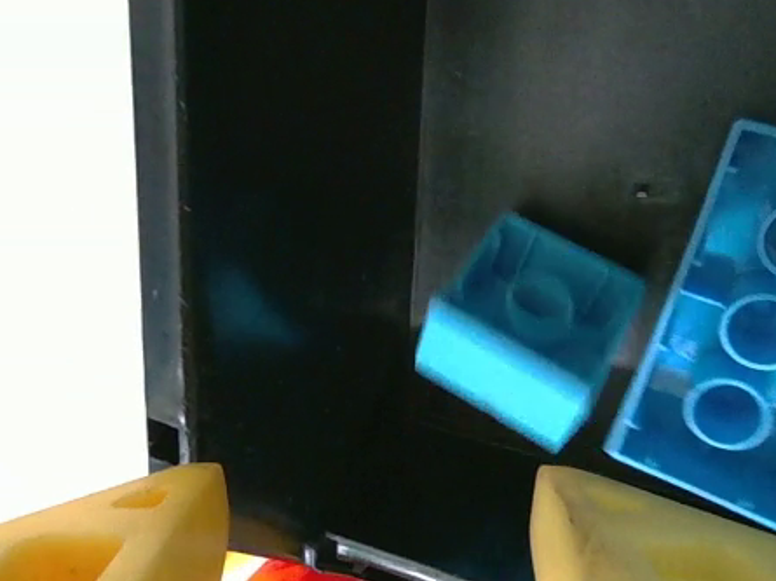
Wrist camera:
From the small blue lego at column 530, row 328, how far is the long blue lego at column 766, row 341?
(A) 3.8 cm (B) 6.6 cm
(A)

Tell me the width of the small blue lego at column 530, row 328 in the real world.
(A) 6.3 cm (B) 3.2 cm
(B)

